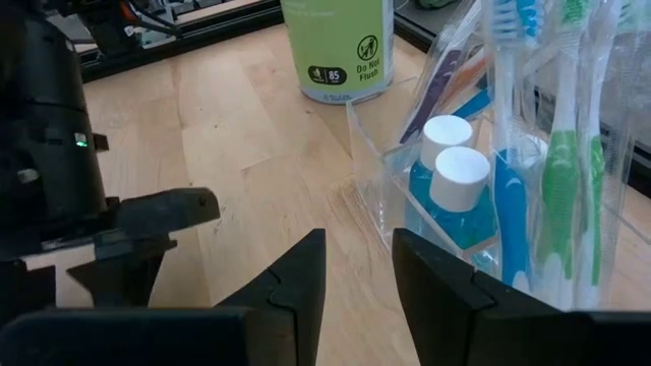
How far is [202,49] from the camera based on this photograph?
0.500 m

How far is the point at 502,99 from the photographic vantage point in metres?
0.118

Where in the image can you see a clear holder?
(529, 174)

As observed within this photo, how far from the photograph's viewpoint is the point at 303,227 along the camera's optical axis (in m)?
0.247

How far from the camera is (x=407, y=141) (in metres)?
0.190

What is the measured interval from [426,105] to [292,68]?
28.1 cm

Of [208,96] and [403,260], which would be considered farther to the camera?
[208,96]

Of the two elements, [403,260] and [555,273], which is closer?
[403,260]

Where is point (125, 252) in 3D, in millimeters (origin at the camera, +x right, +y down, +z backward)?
(-114, 38, -184)

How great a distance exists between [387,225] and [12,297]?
22.9 cm

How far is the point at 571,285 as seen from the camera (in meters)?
0.135

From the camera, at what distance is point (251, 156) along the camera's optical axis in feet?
1.023

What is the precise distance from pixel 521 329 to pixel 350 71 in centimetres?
30.1

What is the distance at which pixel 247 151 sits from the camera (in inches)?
12.49

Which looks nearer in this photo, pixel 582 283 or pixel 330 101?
pixel 582 283

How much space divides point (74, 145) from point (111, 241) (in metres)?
0.057

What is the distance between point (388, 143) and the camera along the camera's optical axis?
0.975 feet

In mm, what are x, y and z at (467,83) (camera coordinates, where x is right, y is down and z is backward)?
(74, -53, -173)
